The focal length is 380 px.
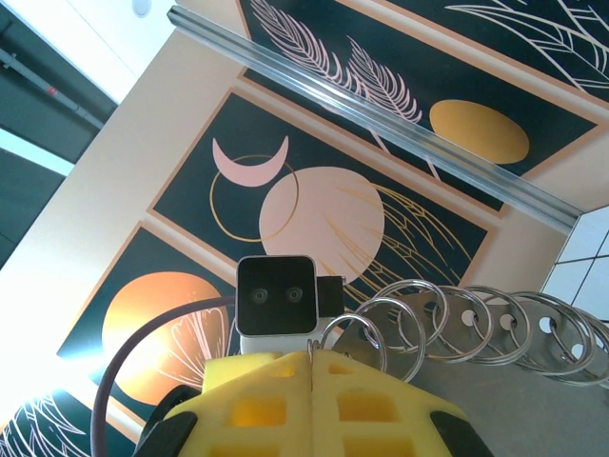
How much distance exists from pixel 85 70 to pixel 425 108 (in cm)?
215.9

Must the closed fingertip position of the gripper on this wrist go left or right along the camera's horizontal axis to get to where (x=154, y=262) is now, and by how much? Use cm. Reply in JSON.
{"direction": "left", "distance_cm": 30.9}

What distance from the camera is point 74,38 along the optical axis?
1.909m

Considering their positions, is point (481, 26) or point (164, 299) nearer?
point (481, 26)

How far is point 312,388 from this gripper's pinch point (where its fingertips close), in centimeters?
2.3

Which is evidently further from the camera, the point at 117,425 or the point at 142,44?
the point at 142,44

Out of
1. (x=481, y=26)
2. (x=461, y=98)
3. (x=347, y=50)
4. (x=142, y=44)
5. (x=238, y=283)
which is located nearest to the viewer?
(x=238, y=283)

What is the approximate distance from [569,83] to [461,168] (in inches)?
11.10

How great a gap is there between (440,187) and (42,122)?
294.0cm

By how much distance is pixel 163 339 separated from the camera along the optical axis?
2.435 feet

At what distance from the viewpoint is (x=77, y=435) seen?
72.2 centimetres

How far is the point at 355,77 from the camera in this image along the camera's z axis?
2.327 feet

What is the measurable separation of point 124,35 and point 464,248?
2.165m

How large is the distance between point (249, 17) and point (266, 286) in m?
0.694

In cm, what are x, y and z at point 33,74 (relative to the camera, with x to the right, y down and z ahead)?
(-142.0, -82.8, 195.5)

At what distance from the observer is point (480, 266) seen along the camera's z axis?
716mm

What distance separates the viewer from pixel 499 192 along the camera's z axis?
28.51 inches

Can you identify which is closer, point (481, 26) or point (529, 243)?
point (481, 26)

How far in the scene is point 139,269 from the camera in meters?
0.769

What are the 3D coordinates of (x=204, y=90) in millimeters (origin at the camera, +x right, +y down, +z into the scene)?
(-221, -313, 828)

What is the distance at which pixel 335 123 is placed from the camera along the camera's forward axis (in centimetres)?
79.1

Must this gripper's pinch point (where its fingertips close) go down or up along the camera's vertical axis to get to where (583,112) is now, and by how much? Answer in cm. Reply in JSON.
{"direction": "up", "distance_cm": 19.1}

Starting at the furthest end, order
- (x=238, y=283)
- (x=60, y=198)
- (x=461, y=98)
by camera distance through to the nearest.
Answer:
1. (x=60, y=198)
2. (x=461, y=98)
3. (x=238, y=283)

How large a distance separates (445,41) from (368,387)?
1.821 ft

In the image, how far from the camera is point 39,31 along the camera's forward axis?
178.6 centimetres

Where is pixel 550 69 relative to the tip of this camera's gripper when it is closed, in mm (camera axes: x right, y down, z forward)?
(299, -234, 362)

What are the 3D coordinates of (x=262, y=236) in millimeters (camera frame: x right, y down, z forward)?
(-85, 8, 764)
